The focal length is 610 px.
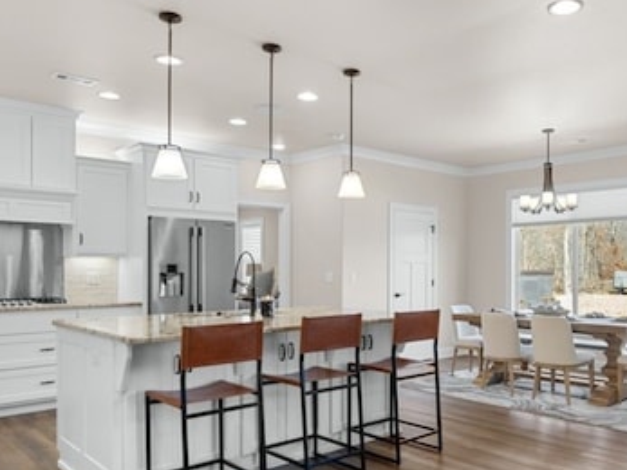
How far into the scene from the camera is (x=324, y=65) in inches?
174

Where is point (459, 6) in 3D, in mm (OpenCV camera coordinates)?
(806, -1243, 3317)

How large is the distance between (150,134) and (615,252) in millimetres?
5532

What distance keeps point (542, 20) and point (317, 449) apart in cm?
298

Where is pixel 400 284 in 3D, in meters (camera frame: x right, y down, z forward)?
(1.14, 0.65, 7.77)

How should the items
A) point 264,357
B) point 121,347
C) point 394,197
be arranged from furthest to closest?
point 394,197 → point 264,357 → point 121,347

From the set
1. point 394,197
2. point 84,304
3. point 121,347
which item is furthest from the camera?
point 394,197

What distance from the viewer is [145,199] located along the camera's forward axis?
20.6 ft

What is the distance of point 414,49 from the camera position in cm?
400

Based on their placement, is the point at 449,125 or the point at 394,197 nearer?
the point at 449,125

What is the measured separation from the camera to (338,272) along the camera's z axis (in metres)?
7.17

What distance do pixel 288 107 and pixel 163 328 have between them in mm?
2790

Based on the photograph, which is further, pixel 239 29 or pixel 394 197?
pixel 394 197

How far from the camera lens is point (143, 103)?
18.6 feet

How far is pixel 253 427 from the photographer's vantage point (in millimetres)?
3645

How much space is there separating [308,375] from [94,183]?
3.51m

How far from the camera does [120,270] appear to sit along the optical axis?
6.50 metres

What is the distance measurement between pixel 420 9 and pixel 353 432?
2737 mm

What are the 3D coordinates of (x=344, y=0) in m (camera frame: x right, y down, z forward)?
(0.18, -1.25, 3.34)

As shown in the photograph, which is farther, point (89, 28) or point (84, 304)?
point (84, 304)

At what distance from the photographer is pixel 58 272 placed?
6.03m

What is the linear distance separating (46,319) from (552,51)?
4.58 meters

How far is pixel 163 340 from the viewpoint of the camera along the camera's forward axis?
307 centimetres
